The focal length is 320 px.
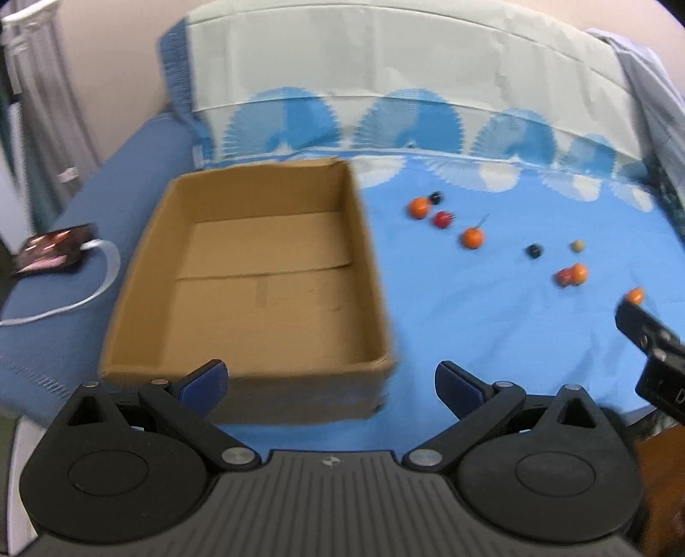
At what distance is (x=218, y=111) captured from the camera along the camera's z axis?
593 millimetres

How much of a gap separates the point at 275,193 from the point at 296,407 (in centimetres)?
34.0

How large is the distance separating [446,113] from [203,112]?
55.3 centimetres

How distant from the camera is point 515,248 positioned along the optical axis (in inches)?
20.05

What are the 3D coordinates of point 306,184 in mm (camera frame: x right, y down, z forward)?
(-44, -162, 486)

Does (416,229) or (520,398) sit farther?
(416,229)

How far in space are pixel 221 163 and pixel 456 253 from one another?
547 millimetres

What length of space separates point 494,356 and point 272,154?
0.61 m

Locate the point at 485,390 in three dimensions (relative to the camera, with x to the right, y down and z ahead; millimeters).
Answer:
(51, 36, 95)

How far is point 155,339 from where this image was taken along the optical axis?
1.156 feet

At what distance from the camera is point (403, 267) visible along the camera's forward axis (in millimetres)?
488

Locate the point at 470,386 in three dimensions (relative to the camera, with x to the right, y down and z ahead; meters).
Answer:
(0.049, 0.036, 0.103)

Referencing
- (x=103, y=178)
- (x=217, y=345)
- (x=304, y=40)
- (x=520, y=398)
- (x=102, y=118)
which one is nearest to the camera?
(x=520, y=398)

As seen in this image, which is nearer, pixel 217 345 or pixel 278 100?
pixel 217 345

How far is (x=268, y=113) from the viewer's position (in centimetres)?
61.3

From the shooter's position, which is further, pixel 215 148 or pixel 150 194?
pixel 215 148

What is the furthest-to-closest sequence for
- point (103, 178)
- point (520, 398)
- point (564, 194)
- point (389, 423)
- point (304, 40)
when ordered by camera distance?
point (564, 194), point (304, 40), point (103, 178), point (389, 423), point (520, 398)

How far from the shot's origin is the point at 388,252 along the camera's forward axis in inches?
20.09

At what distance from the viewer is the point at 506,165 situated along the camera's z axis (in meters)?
0.68

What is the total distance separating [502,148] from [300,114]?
503 mm

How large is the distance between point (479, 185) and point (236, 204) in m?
0.51

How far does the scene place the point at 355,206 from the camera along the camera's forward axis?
1.360 ft

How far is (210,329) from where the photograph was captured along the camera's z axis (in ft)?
1.29
